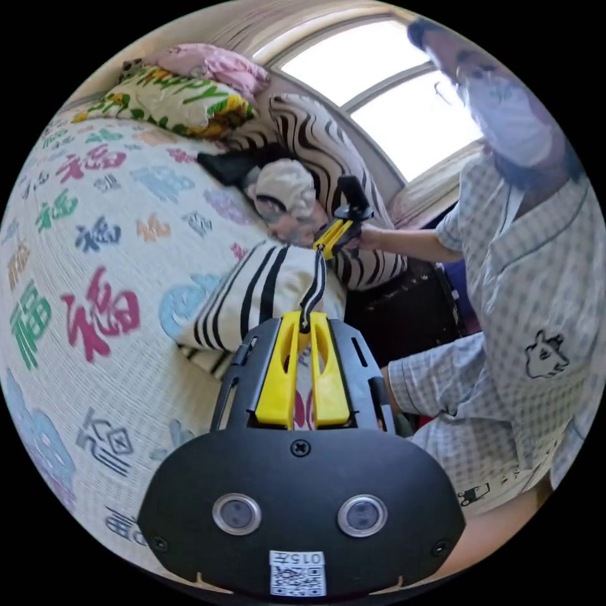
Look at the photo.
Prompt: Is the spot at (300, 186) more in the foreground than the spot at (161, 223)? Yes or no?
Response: No

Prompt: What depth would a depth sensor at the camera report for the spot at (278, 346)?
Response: 0.093 m, roughly.

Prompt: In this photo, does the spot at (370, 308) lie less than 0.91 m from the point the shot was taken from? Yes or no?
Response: Yes

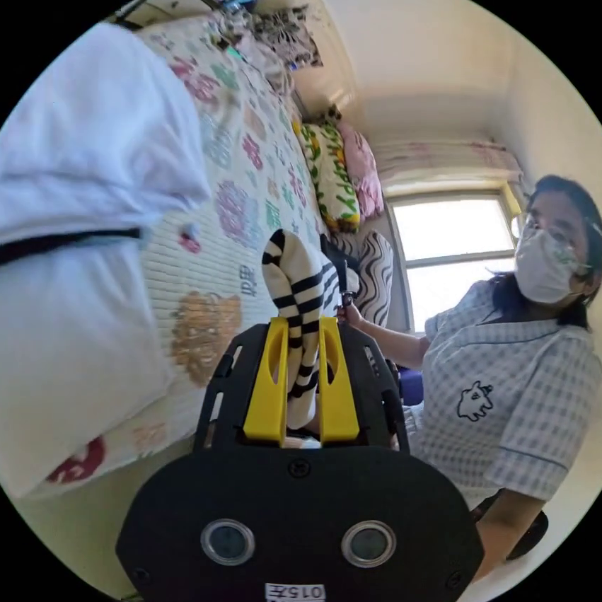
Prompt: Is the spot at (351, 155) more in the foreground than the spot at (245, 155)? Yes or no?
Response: No

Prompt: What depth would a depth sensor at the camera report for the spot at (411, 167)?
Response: 1.516 m, roughly.

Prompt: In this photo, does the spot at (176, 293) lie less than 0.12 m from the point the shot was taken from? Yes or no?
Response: No

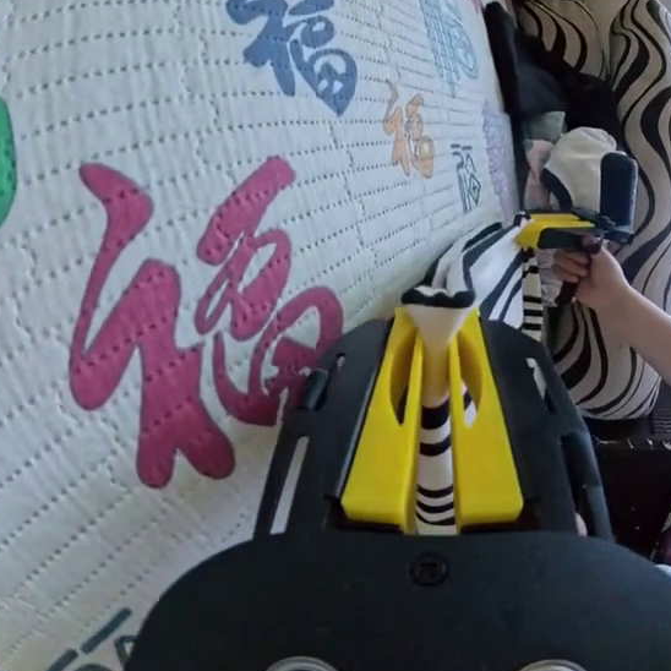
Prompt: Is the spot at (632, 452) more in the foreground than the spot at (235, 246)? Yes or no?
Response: No

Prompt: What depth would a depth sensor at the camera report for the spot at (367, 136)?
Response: 0.168 m, roughly.

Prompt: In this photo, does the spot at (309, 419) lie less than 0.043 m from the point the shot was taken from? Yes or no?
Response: No

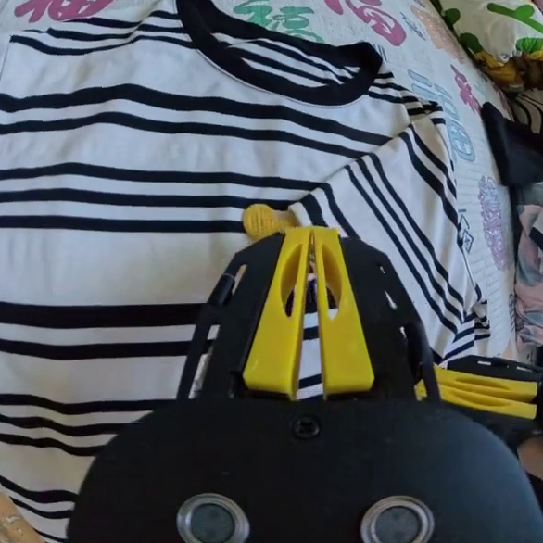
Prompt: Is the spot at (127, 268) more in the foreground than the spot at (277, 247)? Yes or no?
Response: No

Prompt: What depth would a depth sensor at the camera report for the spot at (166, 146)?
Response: 0.149 m, roughly.

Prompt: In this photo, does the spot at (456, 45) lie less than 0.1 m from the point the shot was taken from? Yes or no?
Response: No

